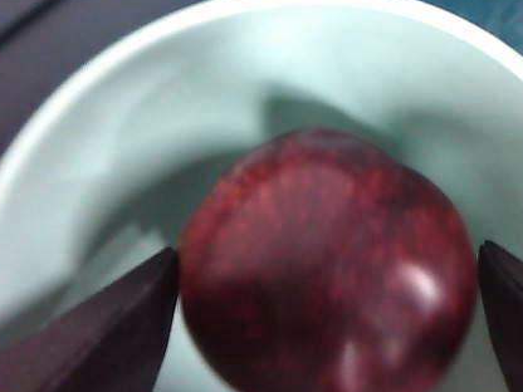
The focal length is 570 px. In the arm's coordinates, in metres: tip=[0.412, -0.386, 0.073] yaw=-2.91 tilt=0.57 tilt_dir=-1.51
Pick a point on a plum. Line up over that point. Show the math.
Plum: at (328, 275)
Spot straight below the gripper: (335, 261)
Gap right in the image ≈ -0.004 m
Gap up in the image ≈ -0.001 m
Image right, in the arm's axes = (cos(yaw), sin(yaw)) = (cos(-2.91), sin(-2.91)) = (-0.973, -0.230)
Image up, in the arm's axes = (-sin(yaw), cos(yaw)) = (0.230, -0.973)
Move = gap right × image right + gap up × image up = -0.004 × (-0.973, -0.230) + (-0.001) × (0.230, -0.973) = (0.004, 0.002) m
New position = tip + move = (0.412, -0.386) + (0.004, 0.002) = (0.416, -0.384) m
Distance to move = √(0.004² + 0.002²) = 0.004 m
Lined up already (within 0.02 m)? 0.004 < 0.02, so yes
